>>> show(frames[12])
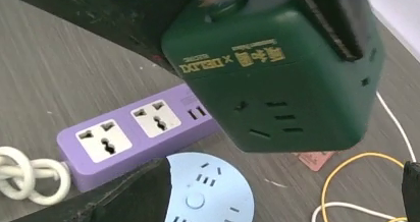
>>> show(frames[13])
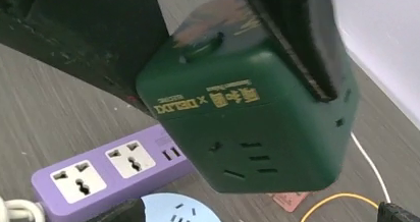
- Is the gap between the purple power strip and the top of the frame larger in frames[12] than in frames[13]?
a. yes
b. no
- b.
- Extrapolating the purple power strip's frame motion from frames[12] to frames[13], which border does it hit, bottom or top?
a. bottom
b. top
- a.
